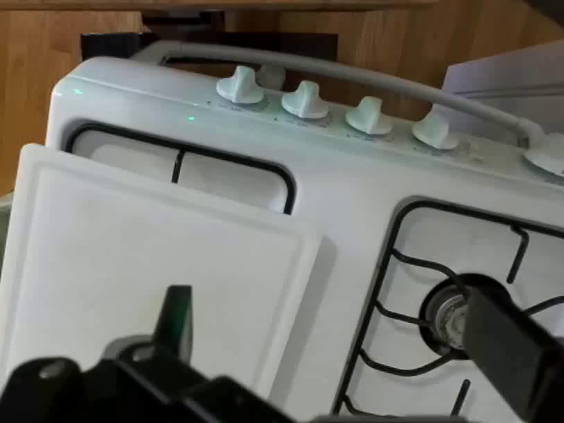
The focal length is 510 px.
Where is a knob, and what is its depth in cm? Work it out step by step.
Location: (302, 103)
Opposite edges: (286, 111), (318, 96)
Size in pixels = sqrt((318 - 286)^2 + (111 - 96)^2) = 35 px
Real size ≈ 3.5 cm
Depth = focal length * real size / size in pixels = 510 * 3.5 / 35 = 51.0 cm
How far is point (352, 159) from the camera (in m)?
0.49
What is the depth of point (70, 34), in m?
1.34
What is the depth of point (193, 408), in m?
0.09
